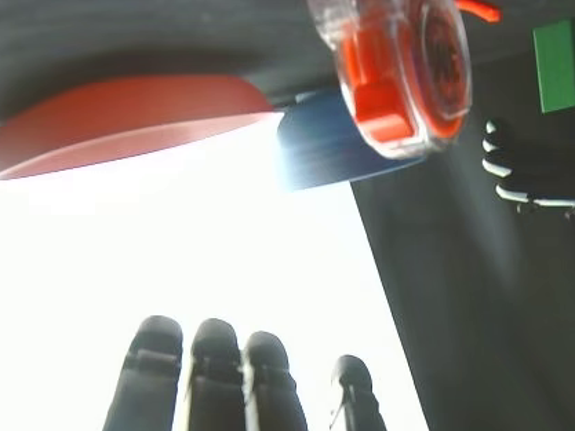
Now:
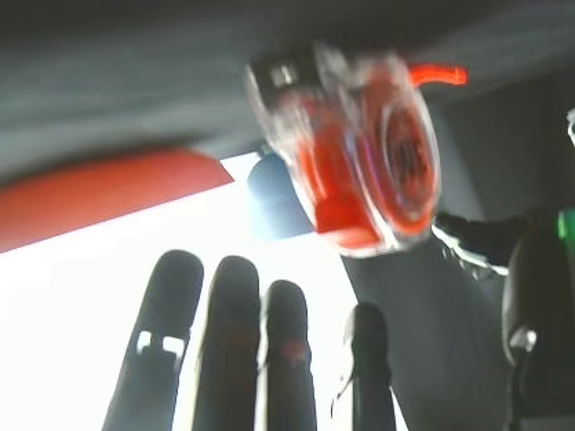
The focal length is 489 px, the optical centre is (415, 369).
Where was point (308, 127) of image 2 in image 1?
[354, 9]
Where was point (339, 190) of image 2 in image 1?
[380, 76]
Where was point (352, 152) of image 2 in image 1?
[394, 38]
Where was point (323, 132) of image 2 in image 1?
[368, 15]
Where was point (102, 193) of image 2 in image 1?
[151, 95]
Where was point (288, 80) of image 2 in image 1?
out of view
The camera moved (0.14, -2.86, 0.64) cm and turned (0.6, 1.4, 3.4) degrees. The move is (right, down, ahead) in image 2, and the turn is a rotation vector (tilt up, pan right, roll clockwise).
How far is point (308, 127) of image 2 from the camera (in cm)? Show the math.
Match in image 1: (354, 9)
Lens distortion: too large to triangulate
Estimated depth ≈ 9.8 cm
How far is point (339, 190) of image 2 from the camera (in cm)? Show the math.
Match in image 1: (380, 76)
Lens distortion: too large to triangulate
Estimated depth ≈ 10.7 cm
